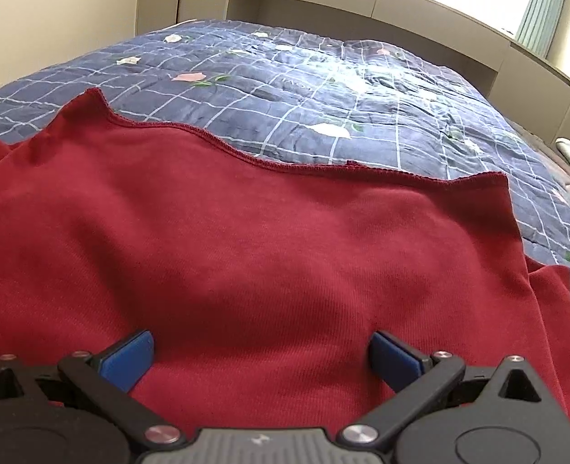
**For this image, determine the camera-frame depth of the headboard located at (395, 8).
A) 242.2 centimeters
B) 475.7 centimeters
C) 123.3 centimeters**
C) 123.3 centimeters

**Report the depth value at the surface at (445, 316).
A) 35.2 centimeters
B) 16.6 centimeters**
B) 16.6 centimeters

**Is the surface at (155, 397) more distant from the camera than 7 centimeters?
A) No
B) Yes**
B) Yes

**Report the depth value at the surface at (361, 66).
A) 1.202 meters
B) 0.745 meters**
B) 0.745 meters

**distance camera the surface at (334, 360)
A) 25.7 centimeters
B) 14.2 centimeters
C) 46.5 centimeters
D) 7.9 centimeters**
B) 14.2 centimeters

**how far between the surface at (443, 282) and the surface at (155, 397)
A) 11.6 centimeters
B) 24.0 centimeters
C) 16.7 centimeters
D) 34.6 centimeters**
C) 16.7 centimeters

